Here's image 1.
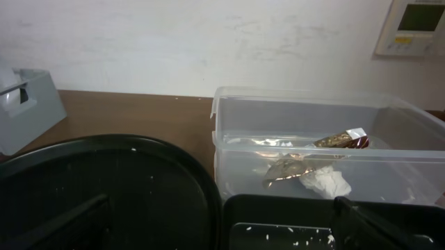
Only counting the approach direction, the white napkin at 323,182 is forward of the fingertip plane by 6 inches.
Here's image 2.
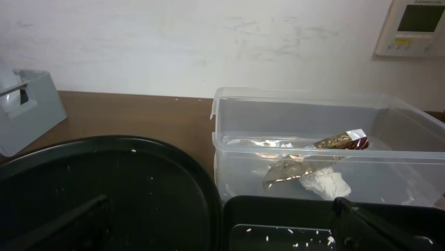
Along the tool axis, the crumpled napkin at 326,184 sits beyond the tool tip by 6 inches.
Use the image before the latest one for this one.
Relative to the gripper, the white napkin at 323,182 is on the right.
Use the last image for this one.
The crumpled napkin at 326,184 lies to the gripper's right.
